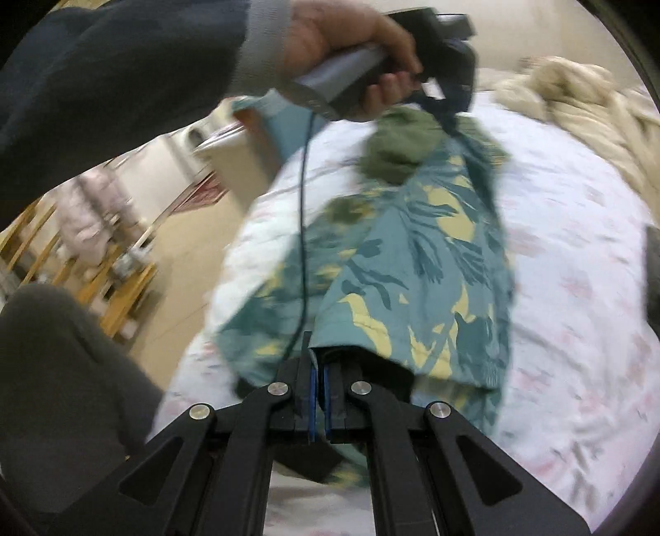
- Quick one: depth of the spot at (441, 77)?
A) 1.5 in
B) 6.5 in
C) 0.7 in
D) 3.1 in
- B) 6.5 in
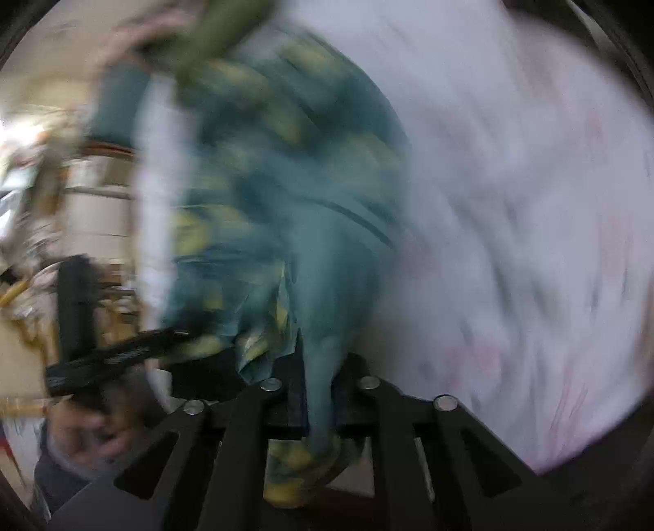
- Quick one: depth of the spot at (523, 214)?
A) 4.0 in
B) 8.1 in
- A) 4.0 in
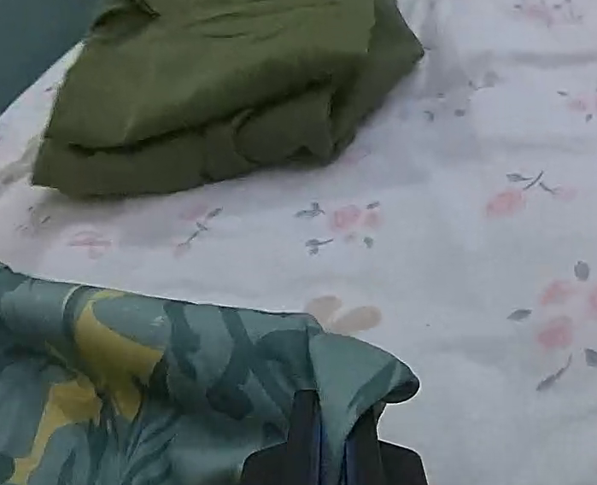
- Quick one: depth of the spot at (496, 369)?
A) 7.5 in
B) 14.7 in
- A) 7.5 in
